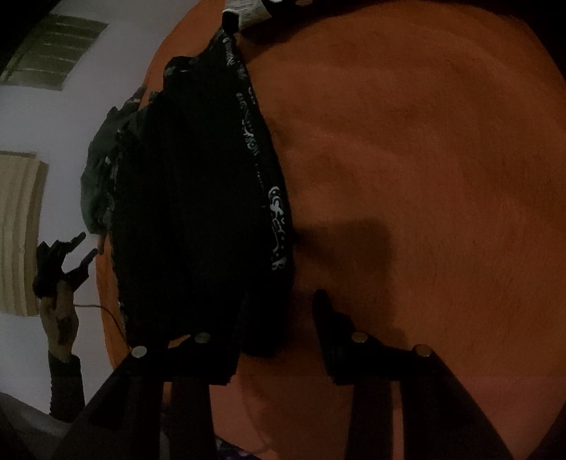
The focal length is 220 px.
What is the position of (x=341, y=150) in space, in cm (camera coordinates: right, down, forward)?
(3.5, -5.3, 11.8)

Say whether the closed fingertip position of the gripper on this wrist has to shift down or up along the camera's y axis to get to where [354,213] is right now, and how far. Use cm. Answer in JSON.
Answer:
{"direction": "up", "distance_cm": 5.0}

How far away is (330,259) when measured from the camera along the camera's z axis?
11.7 centimetres

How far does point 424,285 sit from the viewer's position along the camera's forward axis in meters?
0.086

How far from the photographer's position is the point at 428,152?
88mm

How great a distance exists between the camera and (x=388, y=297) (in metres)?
0.097

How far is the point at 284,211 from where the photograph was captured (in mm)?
133

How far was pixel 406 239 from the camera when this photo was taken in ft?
0.307

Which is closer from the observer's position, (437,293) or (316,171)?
(437,293)

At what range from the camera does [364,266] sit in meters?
0.106

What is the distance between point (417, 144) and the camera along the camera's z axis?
0.091 metres

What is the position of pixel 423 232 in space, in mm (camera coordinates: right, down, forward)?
(68, -3, 89)

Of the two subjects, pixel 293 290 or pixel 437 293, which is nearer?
pixel 437 293

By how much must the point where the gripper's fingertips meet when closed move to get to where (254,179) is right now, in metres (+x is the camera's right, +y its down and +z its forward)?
(-0.020, -0.078, 0.017)

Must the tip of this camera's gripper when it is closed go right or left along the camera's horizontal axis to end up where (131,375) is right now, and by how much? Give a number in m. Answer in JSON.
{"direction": "left", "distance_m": 0.051}

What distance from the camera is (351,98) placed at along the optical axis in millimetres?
113

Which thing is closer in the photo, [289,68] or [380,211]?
[380,211]

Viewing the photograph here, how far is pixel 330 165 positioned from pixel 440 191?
0.211ft

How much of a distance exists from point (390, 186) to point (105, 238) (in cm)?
73.1

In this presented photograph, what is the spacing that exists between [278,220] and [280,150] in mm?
51

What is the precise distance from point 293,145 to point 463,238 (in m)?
0.117

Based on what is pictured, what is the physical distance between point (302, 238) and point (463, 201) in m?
0.093

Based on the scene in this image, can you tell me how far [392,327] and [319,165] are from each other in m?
0.100

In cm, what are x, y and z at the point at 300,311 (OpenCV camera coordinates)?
(1.1, 4.3, 12.5)

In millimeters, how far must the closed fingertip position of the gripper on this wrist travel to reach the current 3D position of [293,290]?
8
